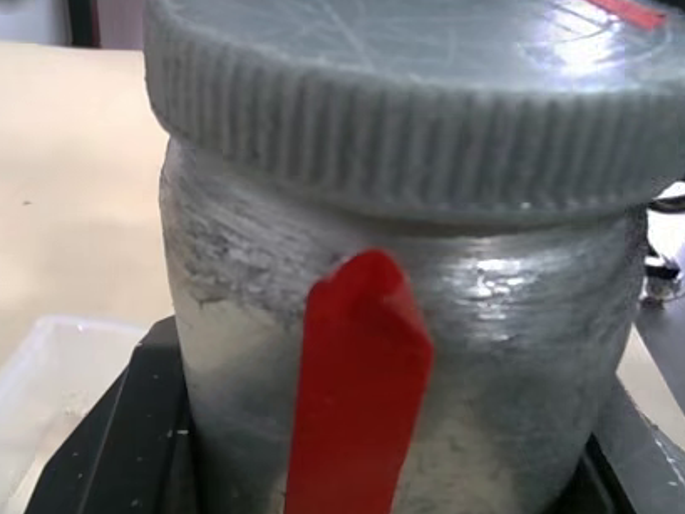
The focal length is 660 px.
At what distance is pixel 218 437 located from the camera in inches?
2.49

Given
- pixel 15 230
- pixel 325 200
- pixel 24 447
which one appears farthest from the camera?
pixel 15 230

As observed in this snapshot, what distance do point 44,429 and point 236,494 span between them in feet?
0.726

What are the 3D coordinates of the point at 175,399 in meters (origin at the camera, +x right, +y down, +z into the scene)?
(-0.018, 0.015, 0.068)

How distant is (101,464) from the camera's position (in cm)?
6.1

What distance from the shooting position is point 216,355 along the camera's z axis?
6.0cm

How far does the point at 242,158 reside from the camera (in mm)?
54

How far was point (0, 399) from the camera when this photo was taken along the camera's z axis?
0.825 feet

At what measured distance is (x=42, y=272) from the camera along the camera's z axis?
0.351m

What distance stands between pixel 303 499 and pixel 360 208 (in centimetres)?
2.7

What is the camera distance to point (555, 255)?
56 millimetres

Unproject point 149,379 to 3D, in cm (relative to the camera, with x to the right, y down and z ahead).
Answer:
(-2.1, 1.3, 7.0)

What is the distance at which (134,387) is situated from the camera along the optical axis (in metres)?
0.069

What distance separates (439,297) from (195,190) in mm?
23

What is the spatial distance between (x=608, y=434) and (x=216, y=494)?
0.041 meters

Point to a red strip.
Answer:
(345, 452)

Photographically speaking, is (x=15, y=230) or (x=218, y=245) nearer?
(x=218, y=245)

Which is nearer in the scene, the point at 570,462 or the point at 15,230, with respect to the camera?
the point at 570,462
